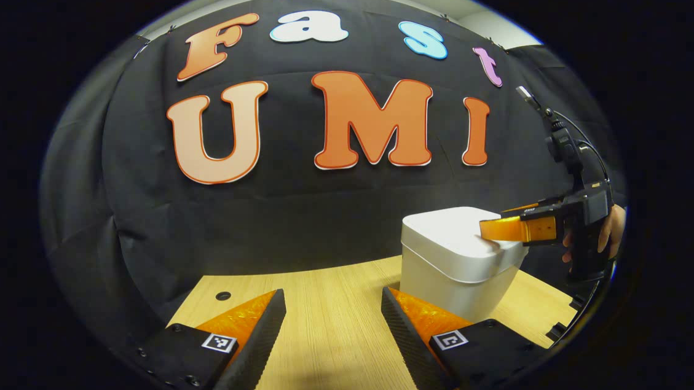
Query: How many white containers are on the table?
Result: There is one white container on the table.
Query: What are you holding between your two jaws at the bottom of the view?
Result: Nothing; my jaws are open and empty.
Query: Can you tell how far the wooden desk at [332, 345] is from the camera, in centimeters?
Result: 30.9 cm.
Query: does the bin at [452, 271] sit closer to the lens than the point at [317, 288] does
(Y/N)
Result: Y.
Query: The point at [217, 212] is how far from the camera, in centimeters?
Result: 46.4 cm.
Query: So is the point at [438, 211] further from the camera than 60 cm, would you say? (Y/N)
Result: N.
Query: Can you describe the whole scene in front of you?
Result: A light wooden table stands in front of a black cloth backdrop decorated with large colourful letters. A white container with a lid sits on the right side of the table, and a hand is holding a black device with orange jaws next to it. My own black and orange jaws are visible at the bottom of the view.
